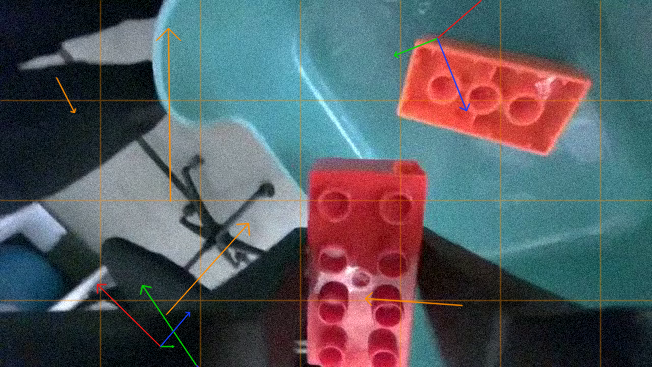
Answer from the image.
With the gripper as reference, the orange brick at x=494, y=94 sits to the right.
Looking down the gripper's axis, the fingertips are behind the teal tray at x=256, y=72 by 75 mm.
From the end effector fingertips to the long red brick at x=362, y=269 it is 18 mm.
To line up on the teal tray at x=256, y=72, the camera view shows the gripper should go up.
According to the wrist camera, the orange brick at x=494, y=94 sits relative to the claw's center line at 44 mm up.
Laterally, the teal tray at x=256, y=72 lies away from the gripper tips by 48 mm to the left.
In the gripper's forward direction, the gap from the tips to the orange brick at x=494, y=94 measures 33 mm.
